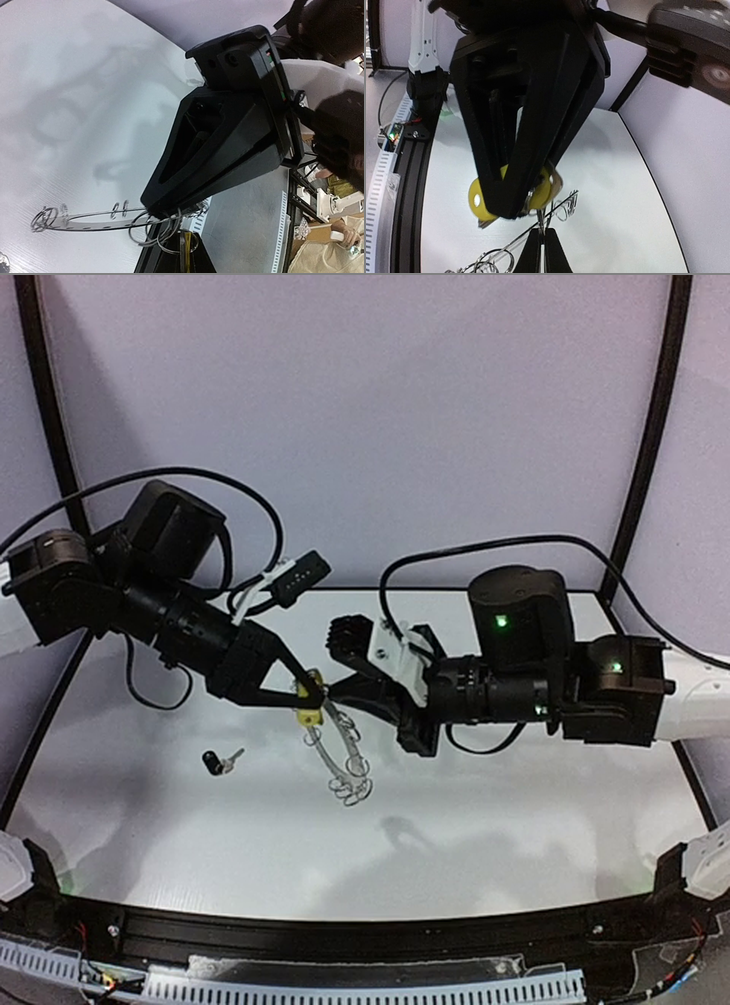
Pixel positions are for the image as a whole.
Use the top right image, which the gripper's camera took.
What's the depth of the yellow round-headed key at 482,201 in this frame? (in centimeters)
Approx. 8.4 cm
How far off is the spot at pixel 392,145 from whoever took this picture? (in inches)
Approx. 14.1 in
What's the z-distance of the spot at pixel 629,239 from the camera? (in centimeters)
Approx. 42.3 cm
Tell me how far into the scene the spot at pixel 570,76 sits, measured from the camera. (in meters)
Approx. 0.062 m
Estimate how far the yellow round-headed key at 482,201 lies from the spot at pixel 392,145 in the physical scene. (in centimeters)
Approx. 42.3 cm
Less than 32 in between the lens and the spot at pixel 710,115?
Yes
